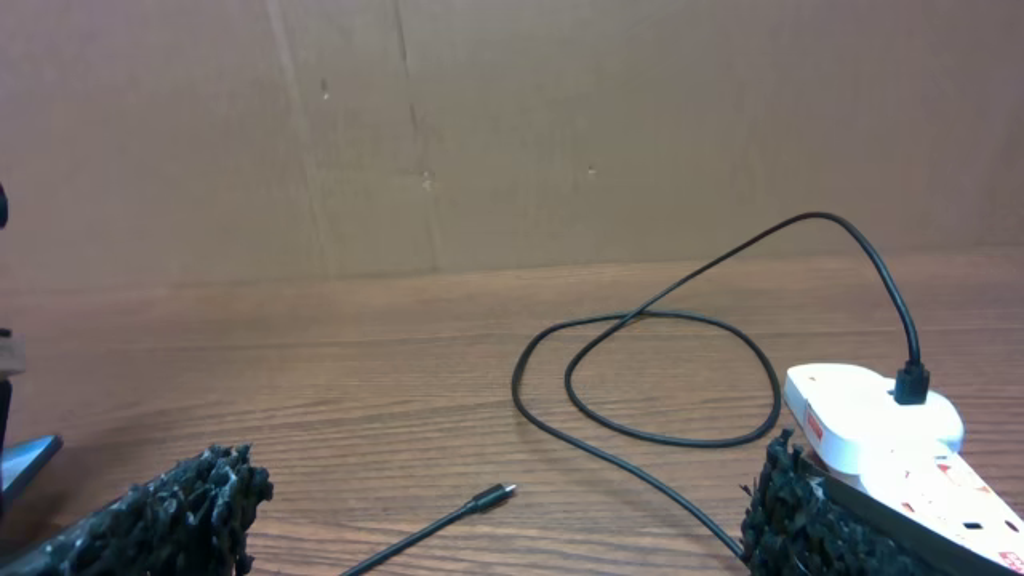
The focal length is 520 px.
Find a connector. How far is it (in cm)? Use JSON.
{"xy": [912, 376], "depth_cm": 28.0}
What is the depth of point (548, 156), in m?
0.591
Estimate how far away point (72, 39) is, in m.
0.590
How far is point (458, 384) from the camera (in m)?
0.439
